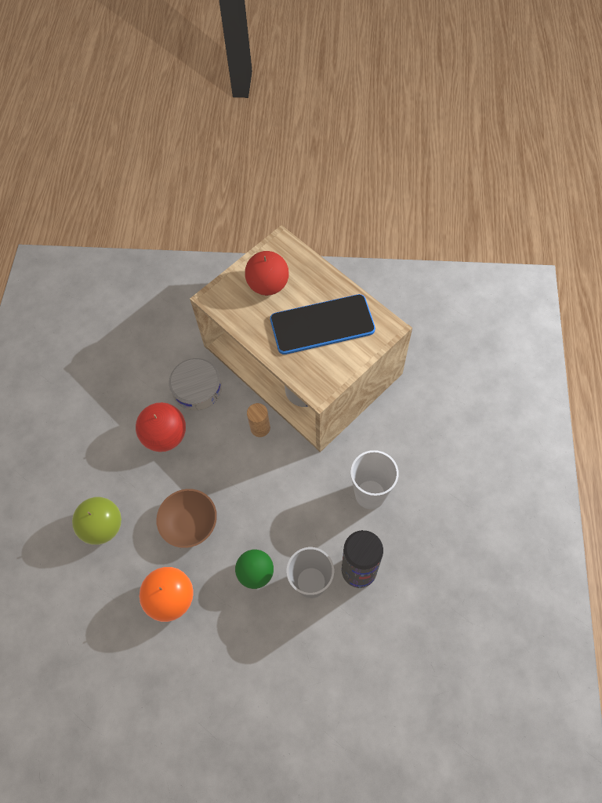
**Question:** What's the z-distance of the bowl located at (x=186, y=518) from the camera? Roughly is fine.
**Answer:** roughly 1096 mm

**Question:** What's the z-distance of the cup located at (x=373, y=477) from the camera? Roughly is fine.
**Answer:** roughly 1104 mm

**Question:** What's the z-distance of the ball located at (x=254, y=568) from the camera? Roughly is fine.
**Answer:** roughly 1007 mm

